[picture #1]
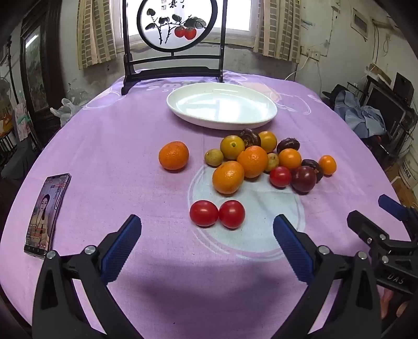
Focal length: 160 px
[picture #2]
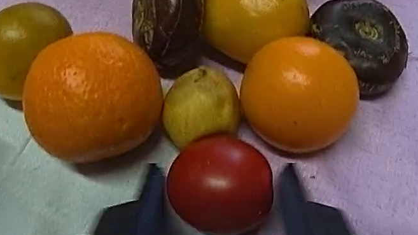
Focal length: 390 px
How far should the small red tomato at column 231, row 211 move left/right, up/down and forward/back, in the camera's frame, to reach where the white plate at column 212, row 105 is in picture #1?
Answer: left: 1.1cm, up: 20.4cm and forward: 20.9cm
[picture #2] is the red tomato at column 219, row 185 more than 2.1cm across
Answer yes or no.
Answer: yes
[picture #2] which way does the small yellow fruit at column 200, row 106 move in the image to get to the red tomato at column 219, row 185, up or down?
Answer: down
